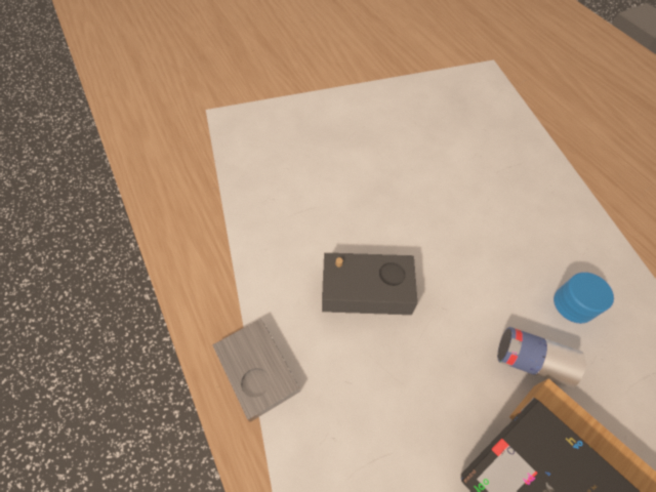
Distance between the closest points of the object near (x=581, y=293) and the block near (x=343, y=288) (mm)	139
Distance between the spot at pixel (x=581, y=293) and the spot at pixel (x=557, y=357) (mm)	70
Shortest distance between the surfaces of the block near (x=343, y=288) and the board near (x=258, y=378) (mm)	53
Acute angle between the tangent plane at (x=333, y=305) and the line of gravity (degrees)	0
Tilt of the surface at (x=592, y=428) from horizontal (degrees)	0
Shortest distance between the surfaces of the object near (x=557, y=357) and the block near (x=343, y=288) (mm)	82
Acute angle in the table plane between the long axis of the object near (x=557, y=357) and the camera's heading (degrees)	70
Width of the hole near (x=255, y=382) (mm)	24
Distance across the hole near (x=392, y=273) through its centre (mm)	25
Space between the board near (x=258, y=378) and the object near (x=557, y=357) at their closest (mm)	175
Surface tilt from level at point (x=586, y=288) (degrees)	0
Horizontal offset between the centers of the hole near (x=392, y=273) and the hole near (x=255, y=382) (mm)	154
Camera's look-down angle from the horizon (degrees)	59
